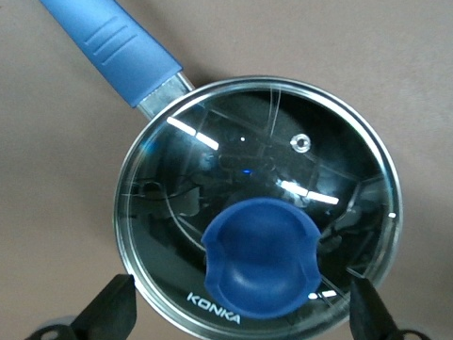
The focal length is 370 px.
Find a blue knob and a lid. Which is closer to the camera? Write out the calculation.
Blue knob: at (262, 274), depth: about 18.0 cm
Lid: at (241, 139), depth: about 23.3 cm
Comparison: 18.0 < 23.3
Closer to the camera: blue knob
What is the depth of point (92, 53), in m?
0.190
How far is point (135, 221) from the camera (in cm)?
21.7
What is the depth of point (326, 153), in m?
0.236
